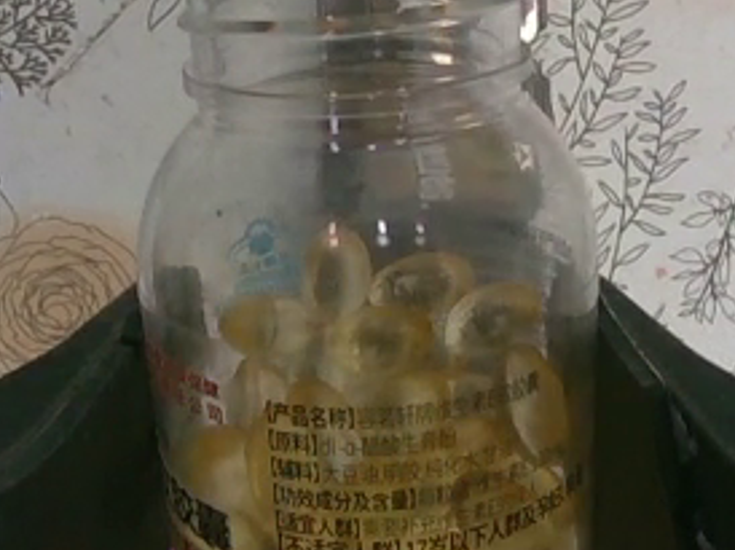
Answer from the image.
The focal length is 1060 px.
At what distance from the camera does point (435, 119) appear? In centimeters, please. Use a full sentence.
The camera is separated from point (435, 119) by 10.2 centimeters.

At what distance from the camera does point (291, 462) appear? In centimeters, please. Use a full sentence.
The camera is separated from point (291, 462) by 10.3 centimeters.

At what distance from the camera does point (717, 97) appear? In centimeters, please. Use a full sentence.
The camera is separated from point (717, 97) by 19.8 centimeters.

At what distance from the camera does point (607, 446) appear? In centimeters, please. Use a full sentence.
The camera is separated from point (607, 446) by 11.8 centimeters.

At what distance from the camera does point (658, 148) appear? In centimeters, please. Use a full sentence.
The camera is separated from point (658, 148) by 20.1 centimeters.

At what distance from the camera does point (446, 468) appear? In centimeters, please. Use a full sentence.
The camera is separated from point (446, 468) by 10.3 centimeters.

